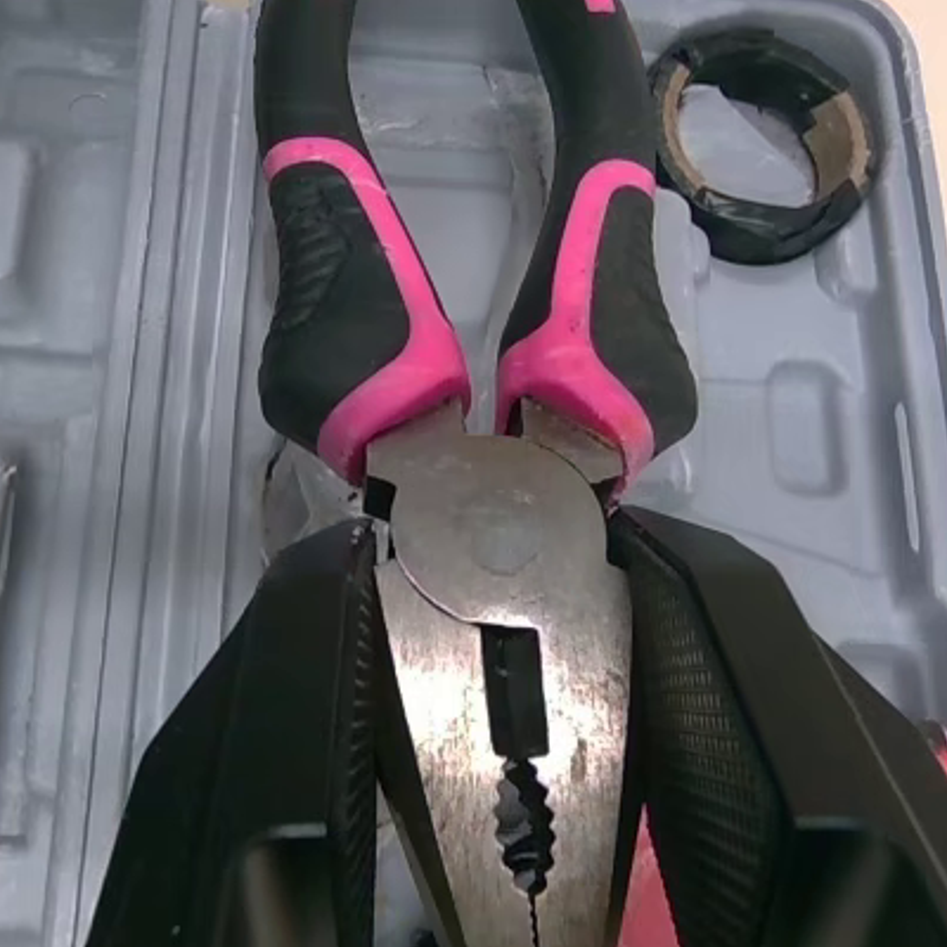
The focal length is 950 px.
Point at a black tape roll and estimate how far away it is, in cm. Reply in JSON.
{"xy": [756, 67], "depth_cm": 17.1}
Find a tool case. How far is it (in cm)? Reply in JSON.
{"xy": [20, 498], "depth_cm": 13.4}
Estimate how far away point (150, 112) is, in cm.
14.7
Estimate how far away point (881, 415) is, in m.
0.157
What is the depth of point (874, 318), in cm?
16.2
